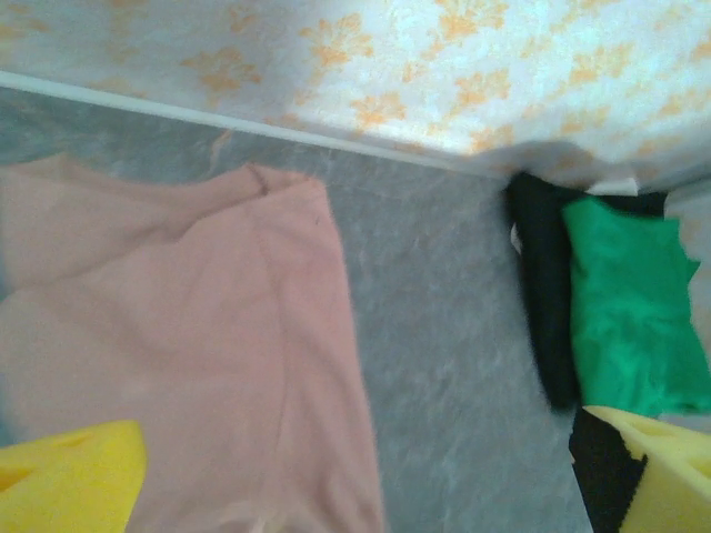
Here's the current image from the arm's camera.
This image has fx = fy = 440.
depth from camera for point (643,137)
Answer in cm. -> 49.0 centimetres
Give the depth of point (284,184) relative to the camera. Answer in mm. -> 374 millimetres
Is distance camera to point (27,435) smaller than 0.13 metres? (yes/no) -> No
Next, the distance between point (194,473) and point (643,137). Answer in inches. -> 22.0 inches
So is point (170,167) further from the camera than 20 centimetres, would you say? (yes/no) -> Yes
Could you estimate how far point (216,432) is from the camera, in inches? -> 12.0 inches
